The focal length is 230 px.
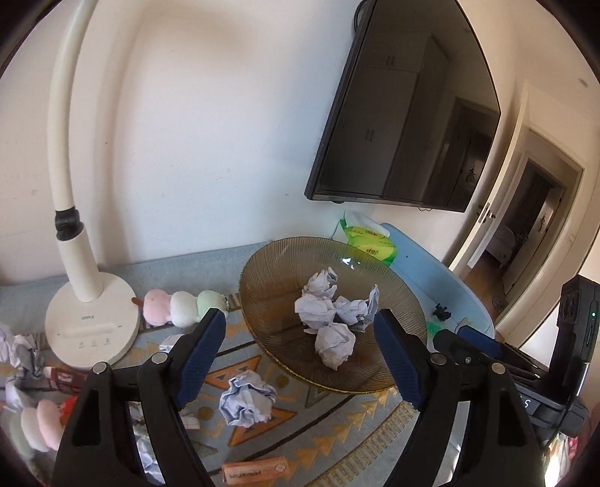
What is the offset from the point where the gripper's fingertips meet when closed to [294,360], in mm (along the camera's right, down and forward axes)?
(-4, 102, 132)

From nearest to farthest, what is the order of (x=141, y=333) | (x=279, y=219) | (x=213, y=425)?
(x=213, y=425), (x=141, y=333), (x=279, y=219)

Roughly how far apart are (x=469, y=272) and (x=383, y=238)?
3204 millimetres

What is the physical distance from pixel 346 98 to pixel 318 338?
30.4cm

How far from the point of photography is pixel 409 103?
0.29 m

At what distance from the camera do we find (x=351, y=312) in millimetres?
308

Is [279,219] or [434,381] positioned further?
[279,219]

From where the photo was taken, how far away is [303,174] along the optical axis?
0.40 m

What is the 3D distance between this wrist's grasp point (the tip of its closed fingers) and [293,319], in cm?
20.6

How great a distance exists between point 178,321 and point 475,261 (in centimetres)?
352.1

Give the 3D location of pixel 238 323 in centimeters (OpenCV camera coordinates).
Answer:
(-8.1, 10.0, 29.7)

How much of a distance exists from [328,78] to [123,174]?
34.2cm

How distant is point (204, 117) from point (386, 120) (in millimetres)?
260

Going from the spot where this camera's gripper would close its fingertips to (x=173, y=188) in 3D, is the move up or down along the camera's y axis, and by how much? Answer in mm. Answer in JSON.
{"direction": "up", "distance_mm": 122}

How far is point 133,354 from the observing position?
0.663 feet

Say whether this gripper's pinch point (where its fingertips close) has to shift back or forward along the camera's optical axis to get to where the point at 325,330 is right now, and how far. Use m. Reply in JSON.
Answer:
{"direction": "forward", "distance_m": 0.146}

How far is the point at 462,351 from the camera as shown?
5.12 inches

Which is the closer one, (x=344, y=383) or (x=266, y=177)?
(x=344, y=383)

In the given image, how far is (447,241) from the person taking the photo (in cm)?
138.7

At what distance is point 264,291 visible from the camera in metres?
0.32

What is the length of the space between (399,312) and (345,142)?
267mm

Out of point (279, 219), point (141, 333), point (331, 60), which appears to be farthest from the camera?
point (279, 219)

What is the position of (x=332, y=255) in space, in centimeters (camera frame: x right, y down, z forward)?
(5.9, 0.9, 39.6)

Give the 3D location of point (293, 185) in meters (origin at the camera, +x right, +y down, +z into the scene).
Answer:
(-0.008, -0.117, 0.408)

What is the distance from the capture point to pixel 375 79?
232 millimetres

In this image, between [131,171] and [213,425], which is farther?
[131,171]

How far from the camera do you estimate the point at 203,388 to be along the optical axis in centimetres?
20.7
